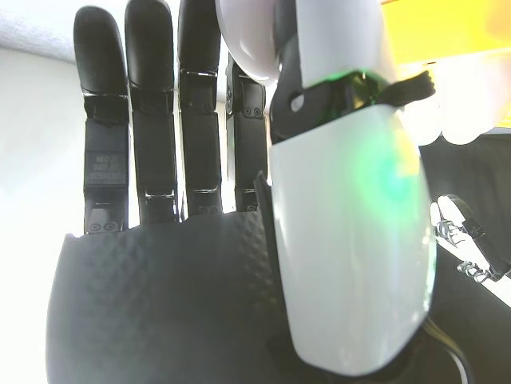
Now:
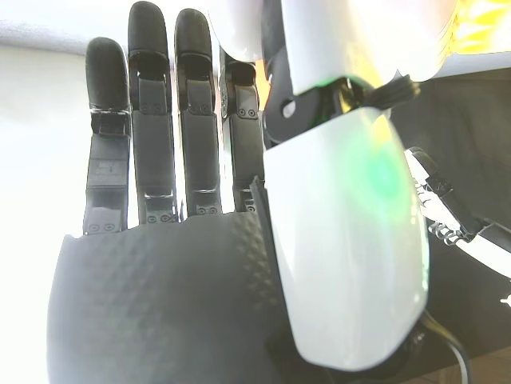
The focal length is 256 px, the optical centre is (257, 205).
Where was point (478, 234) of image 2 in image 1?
[505, 275]
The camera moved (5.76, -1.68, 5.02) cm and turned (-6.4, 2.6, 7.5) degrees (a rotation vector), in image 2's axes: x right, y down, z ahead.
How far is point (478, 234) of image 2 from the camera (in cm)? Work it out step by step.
Same point in image 1: (505, 275)
Lens distortion: too large to triangulate
Depth by eye ~ 23.8 cm
